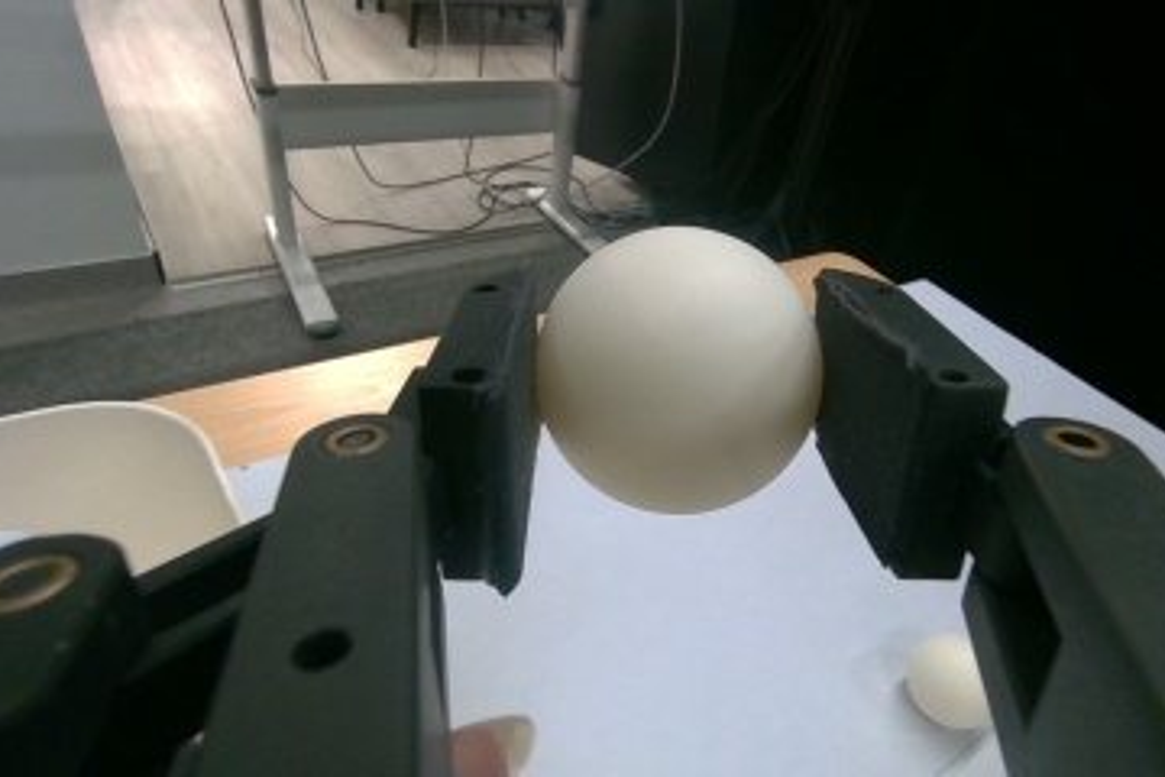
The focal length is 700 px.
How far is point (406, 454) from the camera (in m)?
0.075
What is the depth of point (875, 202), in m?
1.574
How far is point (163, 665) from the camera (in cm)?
6.4
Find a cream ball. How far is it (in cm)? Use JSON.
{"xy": [677, 370], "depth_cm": 10.1}
